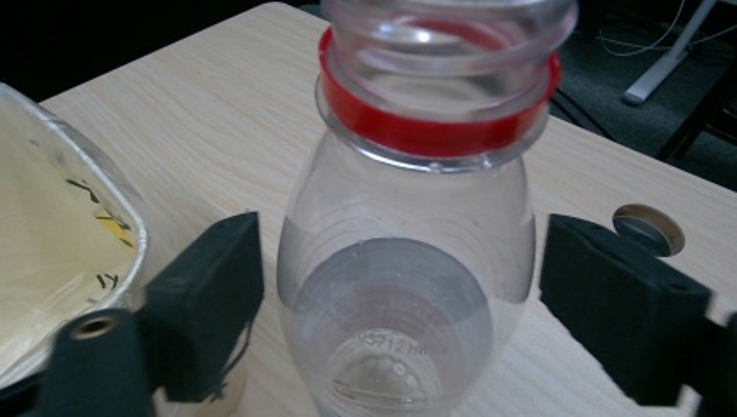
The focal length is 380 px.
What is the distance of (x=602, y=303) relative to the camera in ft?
0.253

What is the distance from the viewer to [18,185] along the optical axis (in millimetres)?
202

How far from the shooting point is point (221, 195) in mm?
321

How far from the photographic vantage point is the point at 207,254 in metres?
0.076

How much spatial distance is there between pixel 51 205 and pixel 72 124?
0.225 metres

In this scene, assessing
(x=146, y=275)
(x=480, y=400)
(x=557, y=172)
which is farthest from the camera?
(x=557, y=172)

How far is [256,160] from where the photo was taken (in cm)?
34.6

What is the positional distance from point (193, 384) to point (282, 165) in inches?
11.29

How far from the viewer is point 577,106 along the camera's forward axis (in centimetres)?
135.0

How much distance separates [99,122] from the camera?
1.270 feet

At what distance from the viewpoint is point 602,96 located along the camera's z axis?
4.606 feet

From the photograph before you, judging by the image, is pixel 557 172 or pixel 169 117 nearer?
pixel 557 172

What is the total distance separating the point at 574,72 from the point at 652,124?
36.1 centimetres

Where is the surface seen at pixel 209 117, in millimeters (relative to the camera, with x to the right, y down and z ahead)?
(-163, -93, 387)

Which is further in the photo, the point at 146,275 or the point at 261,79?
the point at 261,79

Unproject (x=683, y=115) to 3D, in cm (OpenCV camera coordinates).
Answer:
(111.9, -32.8, 132.7)

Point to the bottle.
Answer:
(409,287)

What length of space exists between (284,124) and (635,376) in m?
0.355
